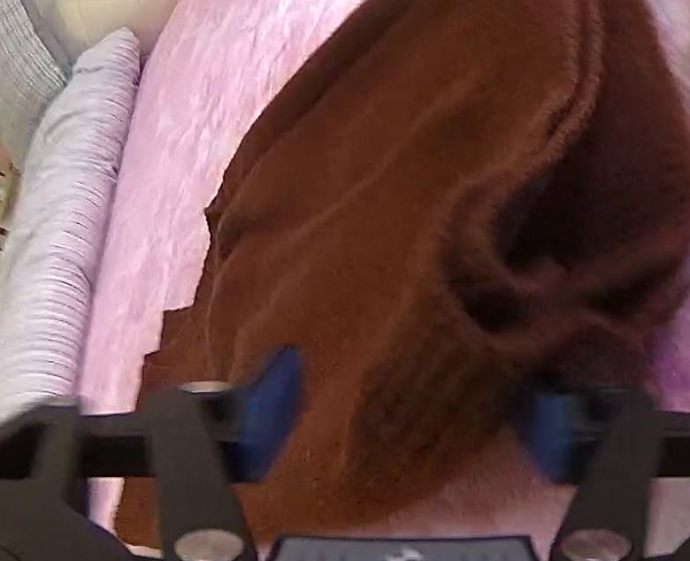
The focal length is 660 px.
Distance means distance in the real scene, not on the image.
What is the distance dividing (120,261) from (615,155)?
31.63 inches

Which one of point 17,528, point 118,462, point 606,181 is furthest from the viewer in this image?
point 606,181

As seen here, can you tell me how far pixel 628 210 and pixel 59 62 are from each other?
4.551ft

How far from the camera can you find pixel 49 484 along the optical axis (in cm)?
7.3

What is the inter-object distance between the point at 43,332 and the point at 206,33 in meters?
0.50

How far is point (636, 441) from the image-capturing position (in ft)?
0.27

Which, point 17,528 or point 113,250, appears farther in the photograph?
point 113,250

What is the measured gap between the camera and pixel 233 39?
66.3 centimetres

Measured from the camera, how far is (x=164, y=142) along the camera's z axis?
2.696 feet

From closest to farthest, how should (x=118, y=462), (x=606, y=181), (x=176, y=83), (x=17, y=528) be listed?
(x=17, y=528) < (x=118, y=462) < (x=606, y=181) < (x=176, y=83)

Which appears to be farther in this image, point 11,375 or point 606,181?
point 11,375

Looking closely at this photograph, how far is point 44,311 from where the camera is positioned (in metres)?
0.94

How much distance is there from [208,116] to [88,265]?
483 mm

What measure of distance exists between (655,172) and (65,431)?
0.13m

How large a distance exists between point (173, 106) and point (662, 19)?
78.2 centimetres

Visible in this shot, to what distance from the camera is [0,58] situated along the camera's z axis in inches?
51.41

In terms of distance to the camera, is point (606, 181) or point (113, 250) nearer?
point (606, 181)

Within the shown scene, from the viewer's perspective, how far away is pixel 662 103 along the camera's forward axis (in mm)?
143

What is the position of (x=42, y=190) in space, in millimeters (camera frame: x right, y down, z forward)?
(-553, -149, 1100)

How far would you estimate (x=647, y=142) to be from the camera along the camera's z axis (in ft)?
0.47

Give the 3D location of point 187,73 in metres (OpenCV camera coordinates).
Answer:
(-0.218, -0.276, 0.845)

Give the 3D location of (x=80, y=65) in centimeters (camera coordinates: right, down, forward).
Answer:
(-56.0, -42.8, 123.7)

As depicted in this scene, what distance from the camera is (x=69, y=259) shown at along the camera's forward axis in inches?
39.47
